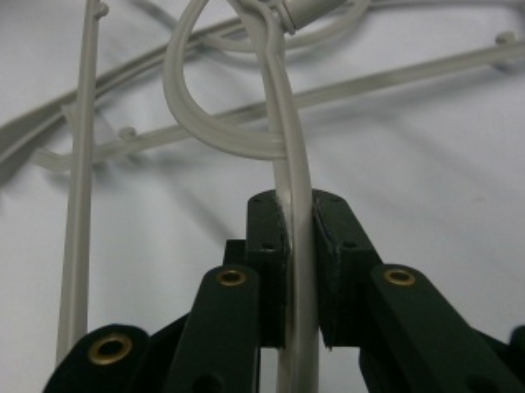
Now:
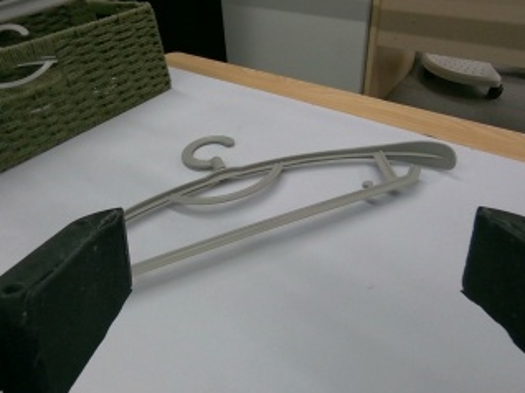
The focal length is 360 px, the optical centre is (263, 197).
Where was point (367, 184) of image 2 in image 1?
[504, 37]
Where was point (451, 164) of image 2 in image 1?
out of view
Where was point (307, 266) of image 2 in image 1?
[388, 158]
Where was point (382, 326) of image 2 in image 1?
[488, 259]
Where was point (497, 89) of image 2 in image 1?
out of view
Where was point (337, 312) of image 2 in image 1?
[424, 230]
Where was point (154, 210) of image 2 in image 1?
[184, 57]
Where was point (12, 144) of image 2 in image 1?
out of view
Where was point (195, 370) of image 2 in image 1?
hidden
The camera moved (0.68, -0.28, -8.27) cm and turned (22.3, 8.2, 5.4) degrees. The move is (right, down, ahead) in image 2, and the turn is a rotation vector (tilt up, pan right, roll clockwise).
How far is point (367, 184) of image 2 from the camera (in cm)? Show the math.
In image 1: (504, 37)
Lens distortion: small
With the camera's turn undone = (504, 37) rotated by (-22.3, -8.2, -5.4) degrees = (411, 176)
Parallax in x = 411 − 367 = 44 px
Pixels from centre = 411 − 263 = 148 px
Depth = (focal length × move right − pixels from centre × move ahead) / parallax = (360 × 0.68 − 148 × (-8.27)) / 44 = (244.8 − (-1223.96)) / 44 = 1468.76 / 44 = 33.4 cm
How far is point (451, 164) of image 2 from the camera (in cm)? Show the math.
In image 1: out of view, so can't triangulate
Estimated depth ≈ 34.3 cm
